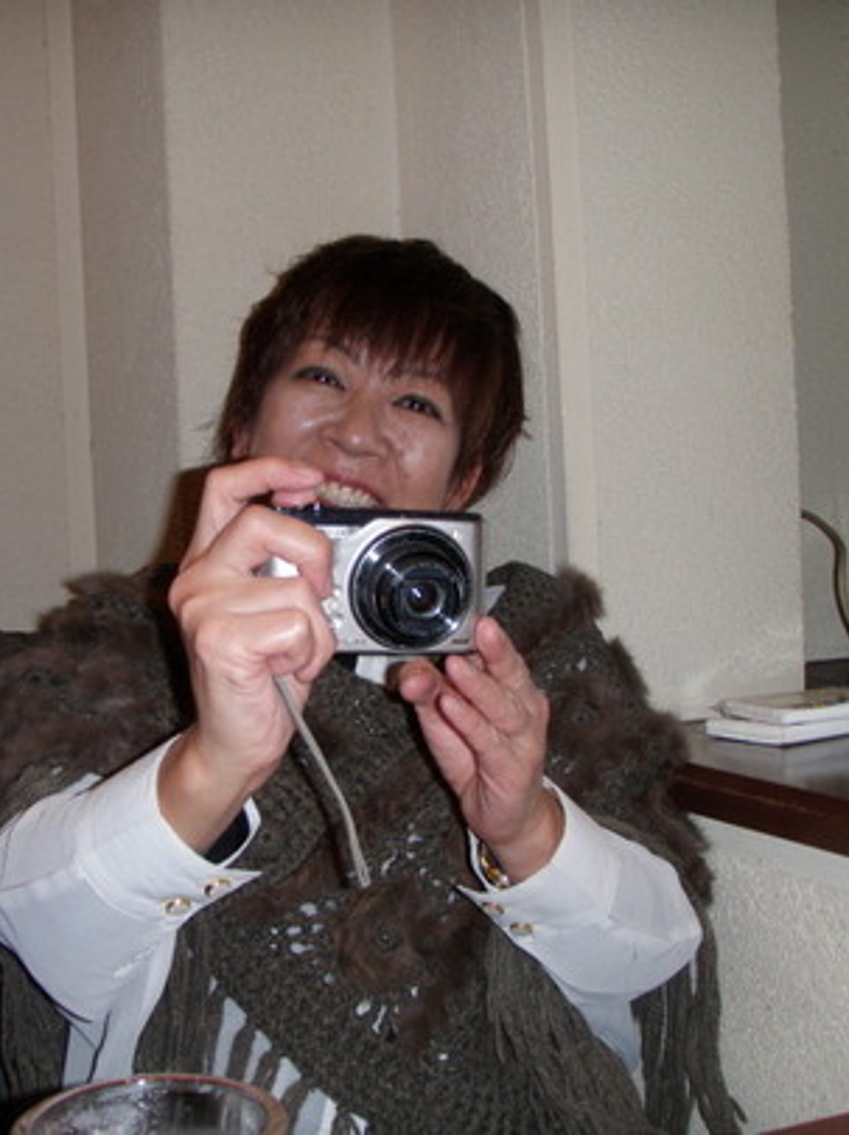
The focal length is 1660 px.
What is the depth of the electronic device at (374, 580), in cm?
73.3
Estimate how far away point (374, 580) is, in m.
0.708
